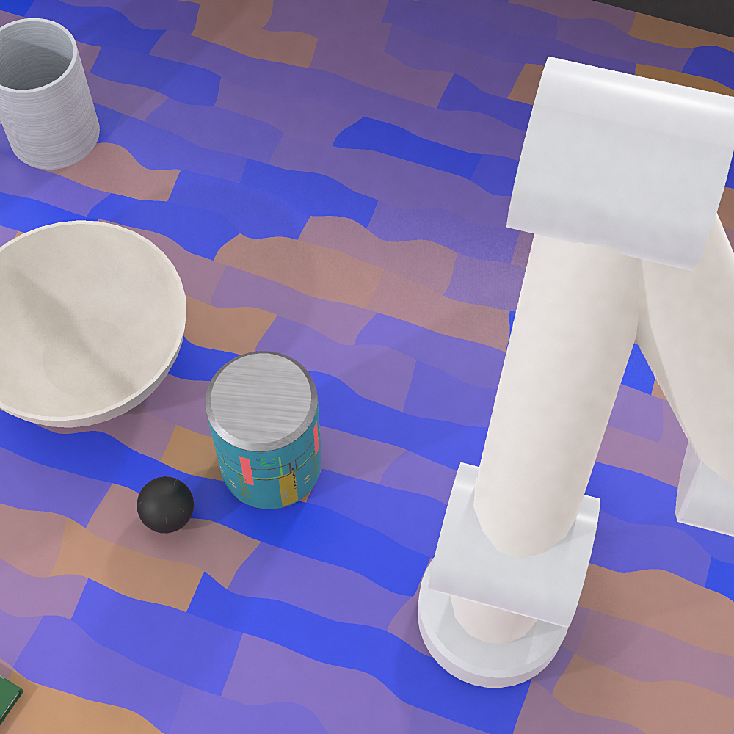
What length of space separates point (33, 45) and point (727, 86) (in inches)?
23.14

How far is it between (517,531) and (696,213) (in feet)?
0.773

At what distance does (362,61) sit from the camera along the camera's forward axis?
43.45 inches

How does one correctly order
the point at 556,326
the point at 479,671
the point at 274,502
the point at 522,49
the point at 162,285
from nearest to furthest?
the point at 556,326
the point at 479,671
the point at 274,502
the point at 162,285
the point at 522,49

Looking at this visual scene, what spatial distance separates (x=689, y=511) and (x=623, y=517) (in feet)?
0.667

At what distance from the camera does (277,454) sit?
82.2 cm

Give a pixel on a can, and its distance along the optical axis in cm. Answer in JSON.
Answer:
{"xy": [266, 429], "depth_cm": 81.6}

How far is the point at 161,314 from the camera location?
3.134 feet

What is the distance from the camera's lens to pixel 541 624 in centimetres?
83.3

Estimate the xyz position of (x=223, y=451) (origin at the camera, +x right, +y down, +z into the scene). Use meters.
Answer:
(-0.095, 0.056, 0.838)

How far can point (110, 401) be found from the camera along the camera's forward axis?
940 millimetres

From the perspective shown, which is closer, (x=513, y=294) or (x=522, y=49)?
(x=513, y=294)

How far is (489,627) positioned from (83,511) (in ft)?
1.010

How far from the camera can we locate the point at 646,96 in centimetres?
52.9

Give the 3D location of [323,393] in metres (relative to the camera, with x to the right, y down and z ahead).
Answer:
(-0.033, 0.020, 0.951)

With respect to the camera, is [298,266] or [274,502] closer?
[274,502]

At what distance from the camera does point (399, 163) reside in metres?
1.052

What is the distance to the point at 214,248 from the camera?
1.012 metres
